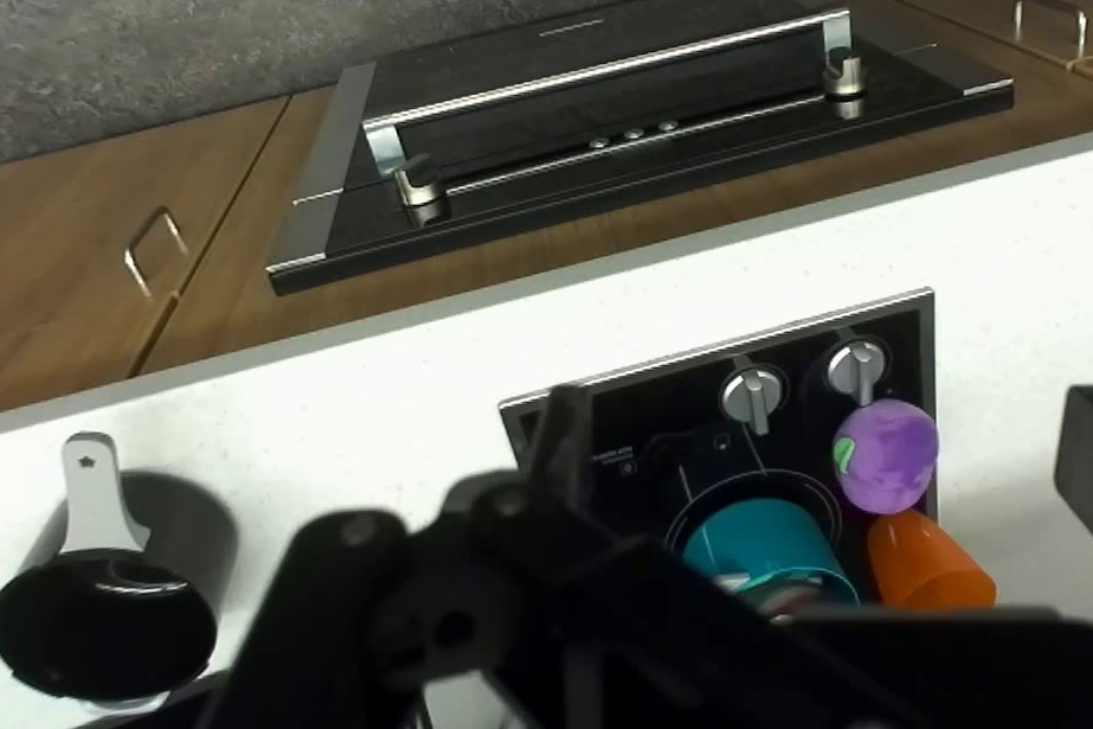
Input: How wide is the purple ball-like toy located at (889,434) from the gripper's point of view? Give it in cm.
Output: 6.7
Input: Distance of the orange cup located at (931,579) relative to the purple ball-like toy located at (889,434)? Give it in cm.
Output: 11.6
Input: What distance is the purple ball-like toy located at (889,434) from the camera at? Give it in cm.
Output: 56.4
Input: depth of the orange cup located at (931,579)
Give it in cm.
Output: 59.8
